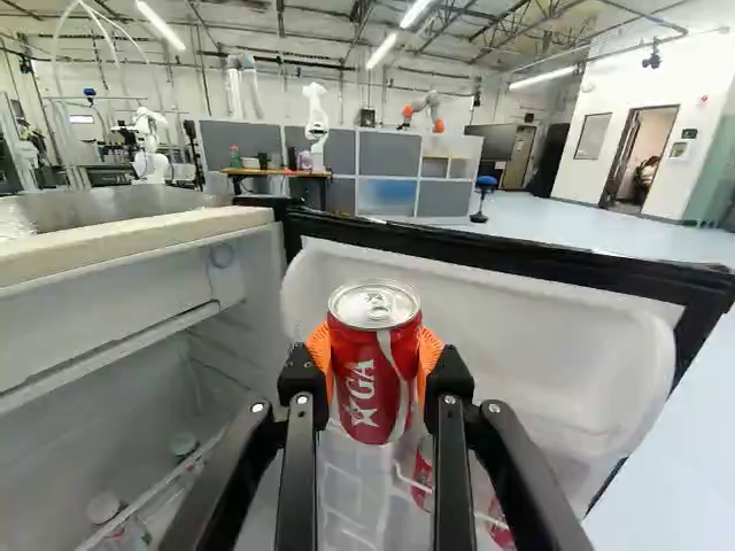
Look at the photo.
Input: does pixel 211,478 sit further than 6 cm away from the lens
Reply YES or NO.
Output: YES
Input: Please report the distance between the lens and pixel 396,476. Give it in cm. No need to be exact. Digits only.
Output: 38
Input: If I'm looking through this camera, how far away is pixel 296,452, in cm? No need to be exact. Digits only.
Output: 10
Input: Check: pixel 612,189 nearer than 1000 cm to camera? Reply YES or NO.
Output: YES
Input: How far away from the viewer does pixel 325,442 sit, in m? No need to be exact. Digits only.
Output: 0.44
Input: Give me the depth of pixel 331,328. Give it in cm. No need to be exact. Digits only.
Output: 16
